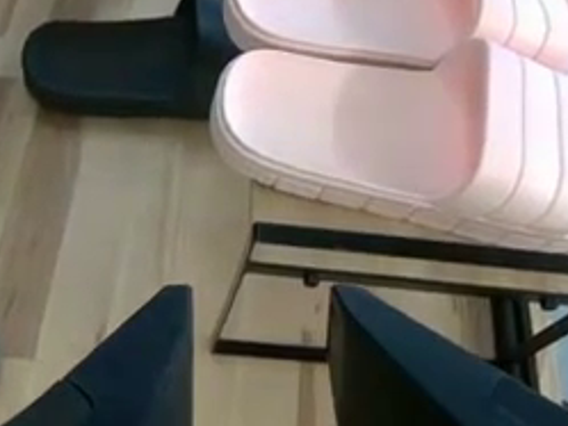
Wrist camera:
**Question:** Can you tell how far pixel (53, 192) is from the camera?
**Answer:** about 54cm

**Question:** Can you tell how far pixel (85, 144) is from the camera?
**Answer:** about 56cm

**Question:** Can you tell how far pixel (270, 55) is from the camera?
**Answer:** about 41cm

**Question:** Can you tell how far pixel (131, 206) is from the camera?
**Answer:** about 55cm

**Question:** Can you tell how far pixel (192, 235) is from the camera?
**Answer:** about 55cm

